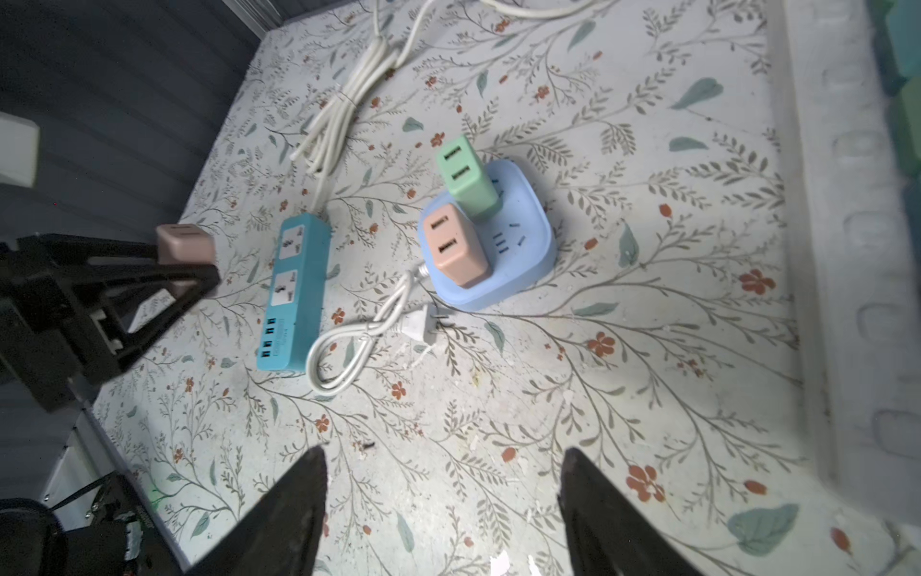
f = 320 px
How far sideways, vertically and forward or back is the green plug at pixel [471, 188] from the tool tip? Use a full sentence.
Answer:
For the jaws to reach the green plug at pixel [471, 188], they need to travel 2.1 cm to the right, 4.2 cm up and 15.5 cm forward.
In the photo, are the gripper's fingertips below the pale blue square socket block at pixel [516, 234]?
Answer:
Yes.
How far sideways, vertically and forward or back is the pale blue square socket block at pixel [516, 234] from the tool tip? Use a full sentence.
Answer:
For the jaws to reach the pale blue square socket block at pixel [516, 234], they need to travel 5.5 cm to the right, 1.0 cm up and 16.1 cm forward.
